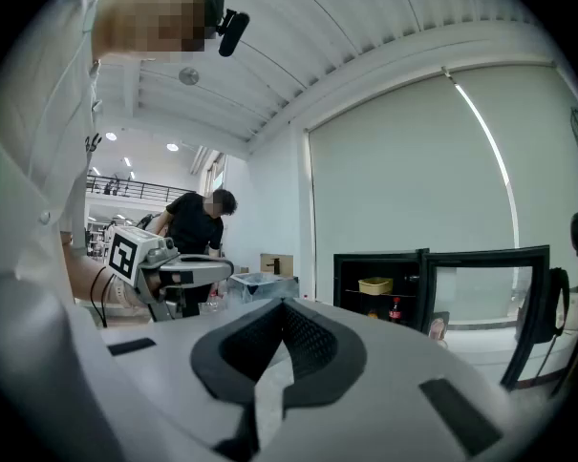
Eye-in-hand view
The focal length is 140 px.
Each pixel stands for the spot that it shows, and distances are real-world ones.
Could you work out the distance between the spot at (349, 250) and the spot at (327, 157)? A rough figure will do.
roughly 102 centimeters

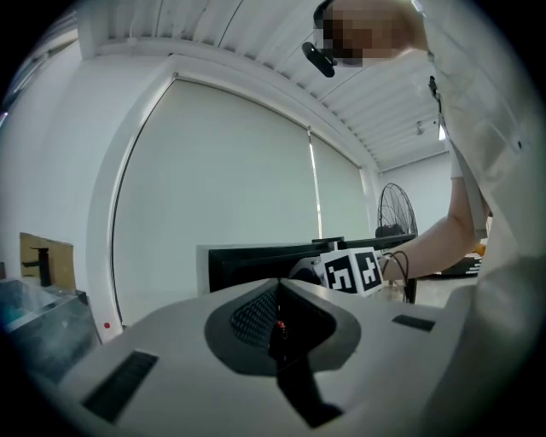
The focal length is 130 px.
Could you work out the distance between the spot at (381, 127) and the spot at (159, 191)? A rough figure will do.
roughly 328 centimeters

